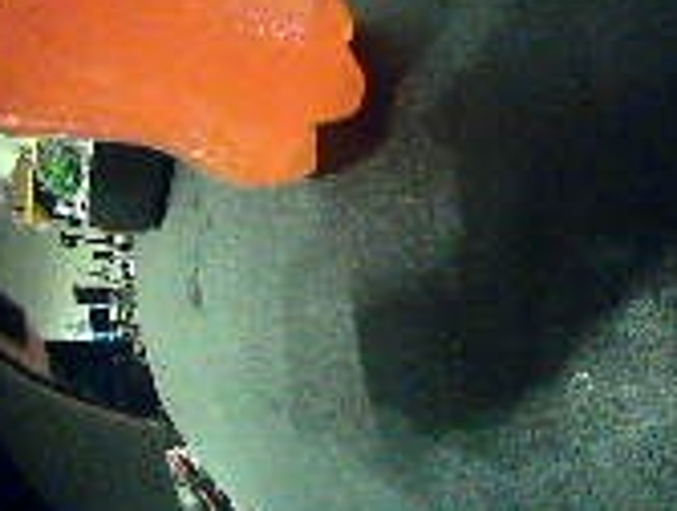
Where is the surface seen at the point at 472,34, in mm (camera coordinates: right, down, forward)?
(34, -58, 63)

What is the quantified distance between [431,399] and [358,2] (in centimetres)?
14.3

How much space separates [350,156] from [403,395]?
76 mm

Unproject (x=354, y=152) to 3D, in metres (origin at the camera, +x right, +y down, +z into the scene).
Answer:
(0.004, -0.033, 0.101)

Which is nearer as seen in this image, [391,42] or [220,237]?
[391,42]

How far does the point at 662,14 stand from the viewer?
0.084 feet

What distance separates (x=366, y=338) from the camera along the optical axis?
0.101m

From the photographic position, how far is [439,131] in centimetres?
7.4

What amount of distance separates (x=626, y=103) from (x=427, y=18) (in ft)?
0.219

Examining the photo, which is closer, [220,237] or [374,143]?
[374,143]

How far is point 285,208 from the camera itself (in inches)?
5.30

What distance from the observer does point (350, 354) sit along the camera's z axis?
10.8cm

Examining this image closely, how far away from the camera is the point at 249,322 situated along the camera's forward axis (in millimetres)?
165

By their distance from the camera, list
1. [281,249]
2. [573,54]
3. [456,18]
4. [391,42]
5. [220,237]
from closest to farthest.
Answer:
[573,54] < [456,18] < [391,42] < [281,249] < [220,237]

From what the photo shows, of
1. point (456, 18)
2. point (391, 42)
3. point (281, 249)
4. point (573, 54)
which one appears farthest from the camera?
point (281, 249)

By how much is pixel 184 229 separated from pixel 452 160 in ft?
0.839

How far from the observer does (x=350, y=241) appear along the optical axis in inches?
4.07

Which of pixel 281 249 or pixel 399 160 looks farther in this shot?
pixel 281 249

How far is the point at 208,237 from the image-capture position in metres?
0.214

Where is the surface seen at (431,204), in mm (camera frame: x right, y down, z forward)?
(24, -12, 79)

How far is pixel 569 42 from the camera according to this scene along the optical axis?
44 mm

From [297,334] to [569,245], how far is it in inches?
4.07

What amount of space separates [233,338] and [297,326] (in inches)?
2.87
